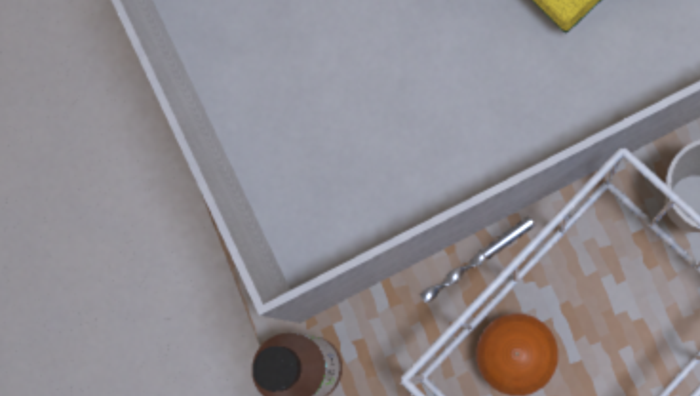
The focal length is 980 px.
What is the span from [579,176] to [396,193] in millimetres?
145

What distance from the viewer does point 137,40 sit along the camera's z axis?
2.327 feet

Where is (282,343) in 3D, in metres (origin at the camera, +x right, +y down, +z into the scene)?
(-0.045, 0.100, 0.683)

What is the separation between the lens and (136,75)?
1819 millimetres

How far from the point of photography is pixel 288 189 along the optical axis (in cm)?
79.4

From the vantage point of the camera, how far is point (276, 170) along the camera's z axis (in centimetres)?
79.9

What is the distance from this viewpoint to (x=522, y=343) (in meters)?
0.690

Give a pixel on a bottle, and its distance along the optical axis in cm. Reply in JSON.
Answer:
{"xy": [295, 368], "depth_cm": 65.9}

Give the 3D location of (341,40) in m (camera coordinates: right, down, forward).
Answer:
(-0.006, -0.129, 0.808)

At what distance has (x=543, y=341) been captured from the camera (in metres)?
0.693

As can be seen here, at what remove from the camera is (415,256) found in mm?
733

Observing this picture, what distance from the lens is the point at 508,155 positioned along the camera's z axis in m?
0.768
